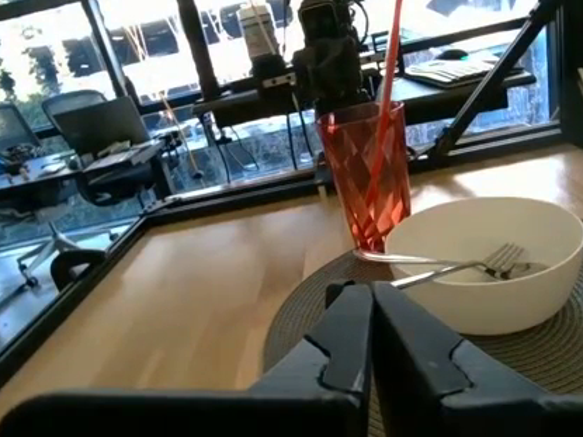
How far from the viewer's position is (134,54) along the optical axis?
2715 millimetres

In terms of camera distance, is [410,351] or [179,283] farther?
[179,283]

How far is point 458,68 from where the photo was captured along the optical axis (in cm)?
104.5

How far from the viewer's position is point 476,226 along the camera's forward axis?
1.360 feet

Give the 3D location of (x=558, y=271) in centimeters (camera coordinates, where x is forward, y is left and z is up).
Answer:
(29.7, -18.4, -3.7)

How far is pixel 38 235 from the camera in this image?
2.888 meters

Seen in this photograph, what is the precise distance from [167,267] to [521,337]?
1.513ft

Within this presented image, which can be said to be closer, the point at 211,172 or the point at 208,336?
the point at 208,336

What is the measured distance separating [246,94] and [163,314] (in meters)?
0.613

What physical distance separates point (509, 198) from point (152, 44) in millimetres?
2679

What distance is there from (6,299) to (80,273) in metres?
1.964

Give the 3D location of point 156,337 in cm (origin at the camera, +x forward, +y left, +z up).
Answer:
(47.9, 13.8, -12.3)

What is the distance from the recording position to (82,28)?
2.685 metres

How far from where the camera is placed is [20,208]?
208.0 centimetres

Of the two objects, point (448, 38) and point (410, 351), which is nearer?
point (410, 351)

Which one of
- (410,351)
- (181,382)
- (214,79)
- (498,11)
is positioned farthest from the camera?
(498,11)

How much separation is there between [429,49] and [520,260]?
2.669 metres

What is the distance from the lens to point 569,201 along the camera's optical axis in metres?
0.499

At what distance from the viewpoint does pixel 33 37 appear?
8.936ft

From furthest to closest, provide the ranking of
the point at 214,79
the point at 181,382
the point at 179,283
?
the point at 214,79, the point at 179,283, the point at 181,382

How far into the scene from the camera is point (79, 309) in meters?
0.581

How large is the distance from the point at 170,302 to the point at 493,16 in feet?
9.266

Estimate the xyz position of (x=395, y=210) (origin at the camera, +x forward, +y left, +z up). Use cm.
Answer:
(46.8, -10.9, 0.9)
